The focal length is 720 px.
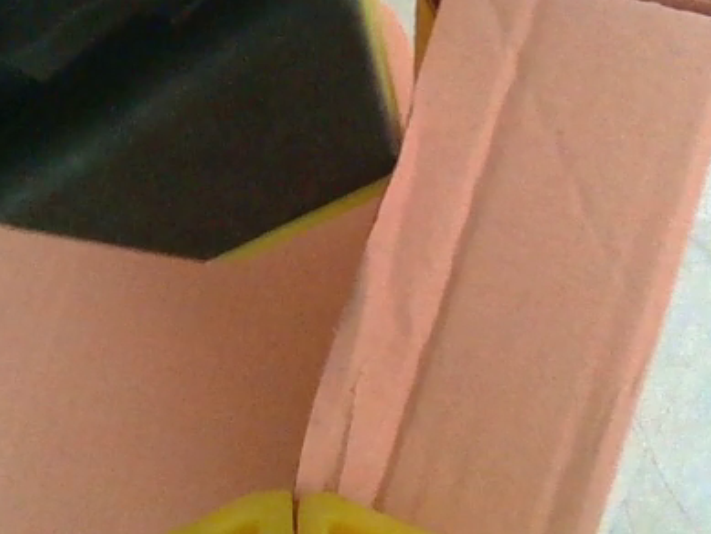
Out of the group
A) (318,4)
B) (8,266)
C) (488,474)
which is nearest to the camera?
(318,4)

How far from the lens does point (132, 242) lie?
0.100 m

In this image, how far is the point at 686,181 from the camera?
9.3 cm

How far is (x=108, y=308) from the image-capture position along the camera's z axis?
0.166m

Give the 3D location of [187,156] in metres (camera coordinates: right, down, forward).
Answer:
(-0.020, -0.013, 0.085)

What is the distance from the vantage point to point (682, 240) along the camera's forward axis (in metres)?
0.093

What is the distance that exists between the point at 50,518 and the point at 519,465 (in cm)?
12.2

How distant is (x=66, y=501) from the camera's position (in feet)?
0.535

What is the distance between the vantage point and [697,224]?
24.0 cm

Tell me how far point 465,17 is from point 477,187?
0.89 inches

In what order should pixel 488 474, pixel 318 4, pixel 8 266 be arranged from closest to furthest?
pixel 318 4, pixel 488 474, pixel 8 266

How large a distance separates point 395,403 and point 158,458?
0.094m

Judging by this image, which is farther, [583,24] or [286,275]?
[286,275]

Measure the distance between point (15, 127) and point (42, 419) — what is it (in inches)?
3.96

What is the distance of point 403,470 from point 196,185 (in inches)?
1.76

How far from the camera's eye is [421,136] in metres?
0.094

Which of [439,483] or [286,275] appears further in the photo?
[286,275]

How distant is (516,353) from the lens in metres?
0.091

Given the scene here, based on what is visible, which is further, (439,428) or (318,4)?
(439,428)

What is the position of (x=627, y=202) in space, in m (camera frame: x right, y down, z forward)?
(0.034, -0.008, 0.093)

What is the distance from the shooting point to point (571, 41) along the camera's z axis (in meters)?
0.096

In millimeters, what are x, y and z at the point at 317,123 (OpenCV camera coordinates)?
(-5, -17, 85)

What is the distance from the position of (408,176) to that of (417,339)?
2.1cm
